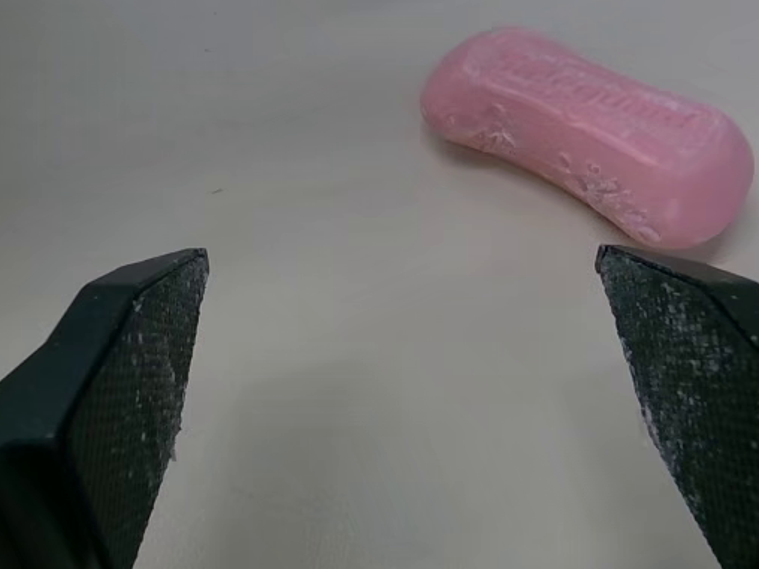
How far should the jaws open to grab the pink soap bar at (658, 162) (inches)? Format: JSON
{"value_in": 1.3}

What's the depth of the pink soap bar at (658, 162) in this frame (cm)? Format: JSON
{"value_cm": 13.8}

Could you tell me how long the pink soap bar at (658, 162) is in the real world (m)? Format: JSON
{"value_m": 0.085}

